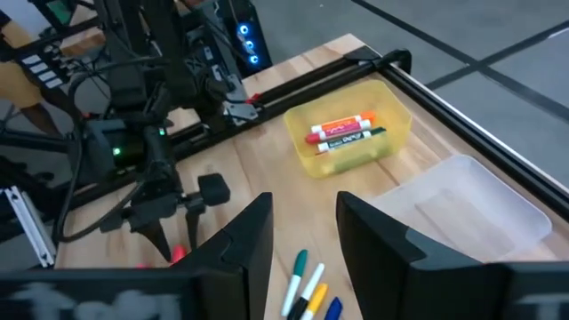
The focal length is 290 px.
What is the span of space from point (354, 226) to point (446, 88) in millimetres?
1949

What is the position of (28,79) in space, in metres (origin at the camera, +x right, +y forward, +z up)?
(-1.198, 1.354, 0.371)

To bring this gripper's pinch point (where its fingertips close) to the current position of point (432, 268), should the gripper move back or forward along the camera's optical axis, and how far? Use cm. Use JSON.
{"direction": "back", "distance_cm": 5.3}

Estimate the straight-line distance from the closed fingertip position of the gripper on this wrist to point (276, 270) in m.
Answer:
0.329

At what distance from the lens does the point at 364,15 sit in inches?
98.07

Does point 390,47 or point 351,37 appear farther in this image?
point 390,47

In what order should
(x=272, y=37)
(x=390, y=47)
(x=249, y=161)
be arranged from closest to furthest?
(x=249, y=161) < (x=390, y=47) < (x=272, y=37)

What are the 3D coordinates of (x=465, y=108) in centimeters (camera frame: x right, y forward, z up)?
(101.7, 159.1, 27.7)

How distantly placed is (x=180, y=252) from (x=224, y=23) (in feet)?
5.919

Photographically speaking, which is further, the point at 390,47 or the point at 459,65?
the point at 390,47

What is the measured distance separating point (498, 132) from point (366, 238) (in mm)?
1743

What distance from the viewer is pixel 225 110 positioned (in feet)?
1.967

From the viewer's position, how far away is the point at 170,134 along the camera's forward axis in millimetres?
632

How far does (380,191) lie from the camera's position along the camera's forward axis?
446 mm

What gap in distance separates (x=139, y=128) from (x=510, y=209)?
1.608ft

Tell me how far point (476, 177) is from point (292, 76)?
0.446 m

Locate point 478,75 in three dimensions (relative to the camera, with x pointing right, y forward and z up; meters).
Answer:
(1.187, 1.728, 0.500)

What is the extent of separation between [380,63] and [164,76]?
428 millimetres

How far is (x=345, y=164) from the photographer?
0.470 m

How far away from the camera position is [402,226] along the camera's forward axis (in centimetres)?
7.7

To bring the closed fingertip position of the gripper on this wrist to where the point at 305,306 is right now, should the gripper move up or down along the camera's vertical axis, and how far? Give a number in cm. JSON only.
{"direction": "down", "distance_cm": 16.7}

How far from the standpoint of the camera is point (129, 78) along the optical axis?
0.374 meters

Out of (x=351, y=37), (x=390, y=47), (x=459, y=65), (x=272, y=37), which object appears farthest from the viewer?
(x=272, y=37)

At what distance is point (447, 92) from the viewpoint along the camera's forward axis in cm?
169.4

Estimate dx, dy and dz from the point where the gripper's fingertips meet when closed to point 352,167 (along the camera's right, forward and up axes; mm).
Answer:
(107, 375, 3)

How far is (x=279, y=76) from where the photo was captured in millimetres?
700

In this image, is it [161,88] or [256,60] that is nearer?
[161,88]
